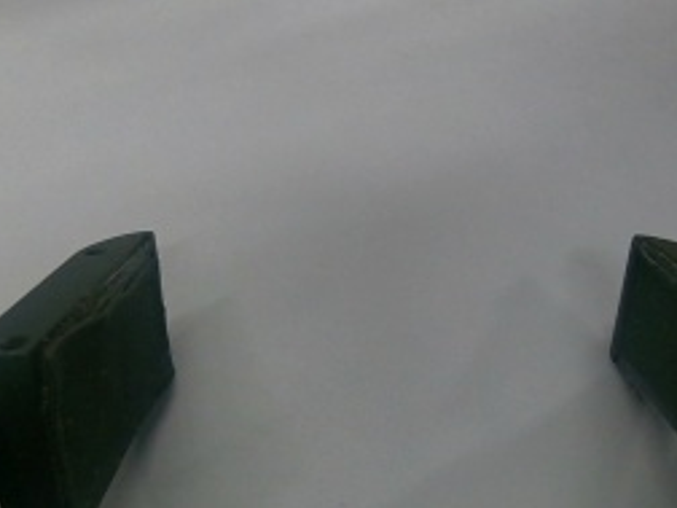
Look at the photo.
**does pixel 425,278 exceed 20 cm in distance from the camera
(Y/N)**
N.

